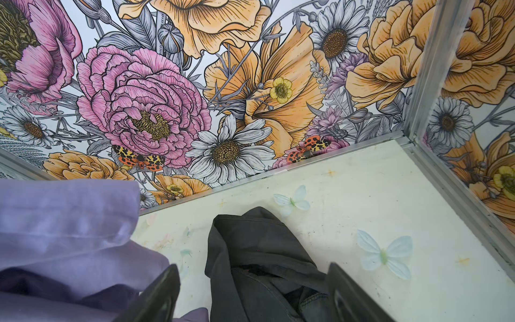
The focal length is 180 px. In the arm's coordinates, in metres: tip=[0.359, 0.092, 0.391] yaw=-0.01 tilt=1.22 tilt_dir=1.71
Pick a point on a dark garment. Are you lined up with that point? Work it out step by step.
Dark garment: at (267, 280)
Going straight down, the gripper lands: below the image
Error right in the image ≈ -0.083 m
Error up in the image ≈ 0.063 m
Image right, in the arm's axes = (cos(yaw), sin(yaw)) = (cos(-0.01), sin(-0.01)) = (1.000, -0.010)
Image up, in the arm's axes = (-sin(yaw), cos(yaw)) = (0.010, 1.000)
Move = error right × image right + error up × image up = -0.083 × (1.000, -0.010) + 0.063 × (0.010, 1.000) = (-0.082, 0.064) m
New position = tip + move = (0.359, 0.092) + (-0.082, 0.064) = (0.277, 0.156) m
Distance to move = √((-0.082)² + 0.064²) = 0.104 m
Lined up (within 0.02 m)? 0.104 ≥ 0.02, so no
